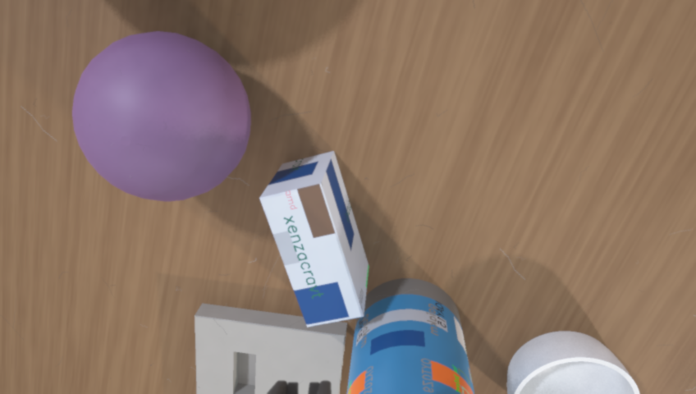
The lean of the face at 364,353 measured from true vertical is 0°.
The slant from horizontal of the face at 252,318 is 90°.
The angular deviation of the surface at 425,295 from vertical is 1°.
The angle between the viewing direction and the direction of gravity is 23°.
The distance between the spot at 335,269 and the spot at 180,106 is 0.088 meters.
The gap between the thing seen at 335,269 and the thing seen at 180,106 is 0.015 meters.
